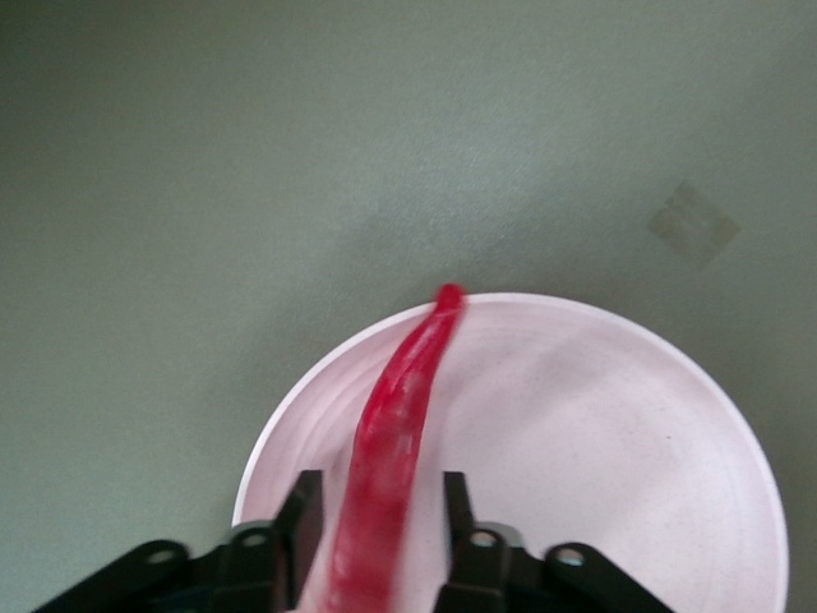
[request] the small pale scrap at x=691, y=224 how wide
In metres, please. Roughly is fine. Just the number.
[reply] 0.03
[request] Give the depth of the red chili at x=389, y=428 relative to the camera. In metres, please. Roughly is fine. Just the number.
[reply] 0.18
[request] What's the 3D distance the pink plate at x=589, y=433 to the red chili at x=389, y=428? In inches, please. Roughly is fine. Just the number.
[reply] 3
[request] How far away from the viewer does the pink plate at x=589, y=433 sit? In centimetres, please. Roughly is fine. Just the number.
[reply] 19
